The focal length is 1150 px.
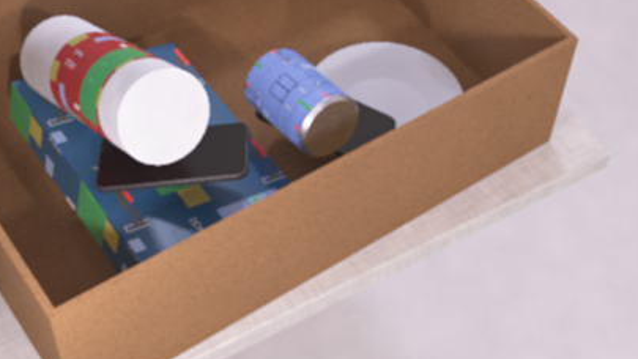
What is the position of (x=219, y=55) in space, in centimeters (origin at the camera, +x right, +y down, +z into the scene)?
(-11.8, -14.8, 139.0)

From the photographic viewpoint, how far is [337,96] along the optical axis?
45.86 inches

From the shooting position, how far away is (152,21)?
139.1cm

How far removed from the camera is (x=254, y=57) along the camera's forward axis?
4.563ft

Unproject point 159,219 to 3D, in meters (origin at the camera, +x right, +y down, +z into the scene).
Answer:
(-0.153, 0.038, 1.142)

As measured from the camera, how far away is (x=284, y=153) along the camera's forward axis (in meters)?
1.302

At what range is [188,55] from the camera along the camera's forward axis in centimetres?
138.9

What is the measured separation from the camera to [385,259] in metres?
1.222

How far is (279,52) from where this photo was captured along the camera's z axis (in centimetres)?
122.0

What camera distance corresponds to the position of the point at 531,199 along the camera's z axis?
4.251ft

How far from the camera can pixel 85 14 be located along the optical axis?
1.320 meters

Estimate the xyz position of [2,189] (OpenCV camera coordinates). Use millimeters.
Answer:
(-334, 10, 1260)
